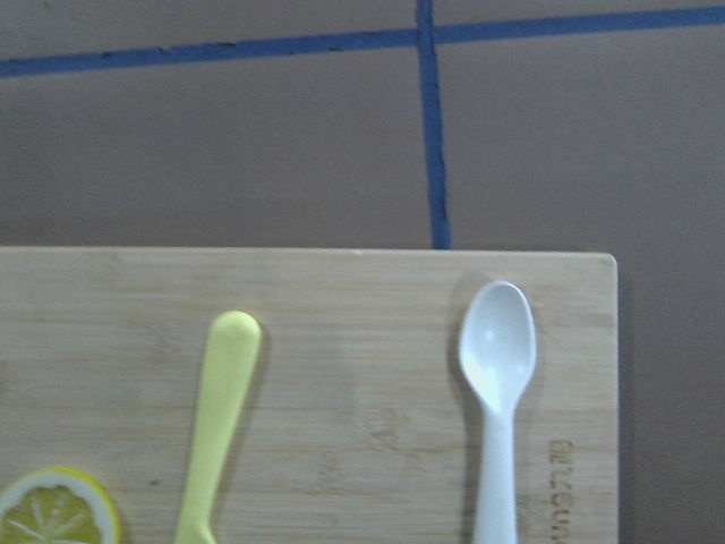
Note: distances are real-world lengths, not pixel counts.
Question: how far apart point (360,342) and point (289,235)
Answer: 0.065m.

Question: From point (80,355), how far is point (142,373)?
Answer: 0.029m.

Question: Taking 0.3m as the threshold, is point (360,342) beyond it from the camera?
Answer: No.

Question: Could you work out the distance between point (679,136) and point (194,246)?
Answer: 0.252m.

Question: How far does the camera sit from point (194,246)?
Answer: 0.258m.

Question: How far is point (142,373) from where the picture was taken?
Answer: 0.237m.

